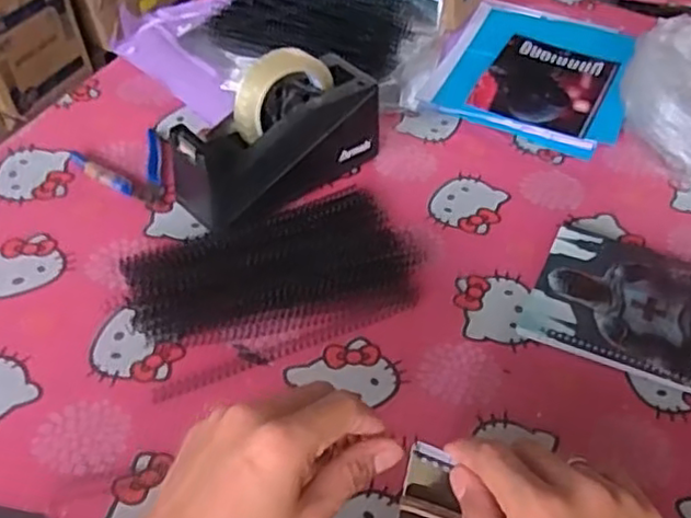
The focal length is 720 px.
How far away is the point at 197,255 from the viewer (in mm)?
662

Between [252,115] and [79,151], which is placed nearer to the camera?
[252,115]

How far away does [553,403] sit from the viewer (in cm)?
56.6

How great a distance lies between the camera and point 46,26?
7.539 ft

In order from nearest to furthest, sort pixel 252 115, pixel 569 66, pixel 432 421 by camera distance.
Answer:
pixel 432 421, pixel 252 115, pixel 569 66

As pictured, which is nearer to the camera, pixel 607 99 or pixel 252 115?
pixel 252 115

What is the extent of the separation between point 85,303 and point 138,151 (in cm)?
22.0

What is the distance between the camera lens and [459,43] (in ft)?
3.186

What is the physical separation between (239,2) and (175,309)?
1.768 feet

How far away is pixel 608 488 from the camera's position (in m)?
0.315

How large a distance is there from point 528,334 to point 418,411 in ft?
0.408

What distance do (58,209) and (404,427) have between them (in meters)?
0.422

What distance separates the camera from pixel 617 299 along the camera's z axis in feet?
2.066

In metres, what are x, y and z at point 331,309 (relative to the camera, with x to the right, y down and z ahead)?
(-0.011, 0.045, 0.645)

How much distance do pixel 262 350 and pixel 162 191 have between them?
0.235 m

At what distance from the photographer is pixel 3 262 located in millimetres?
708

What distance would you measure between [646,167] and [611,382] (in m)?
0.314

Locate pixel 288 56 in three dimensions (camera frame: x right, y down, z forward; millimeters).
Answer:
(-51, -192, 717)

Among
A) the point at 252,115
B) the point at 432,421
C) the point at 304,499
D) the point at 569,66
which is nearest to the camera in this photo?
the point at 304,499

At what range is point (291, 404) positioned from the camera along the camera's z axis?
13.85 inches

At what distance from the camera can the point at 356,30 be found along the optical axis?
2.968ft

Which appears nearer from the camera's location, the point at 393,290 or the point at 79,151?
the point at 393,290

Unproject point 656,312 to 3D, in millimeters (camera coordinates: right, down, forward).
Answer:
(282, 48, 618)
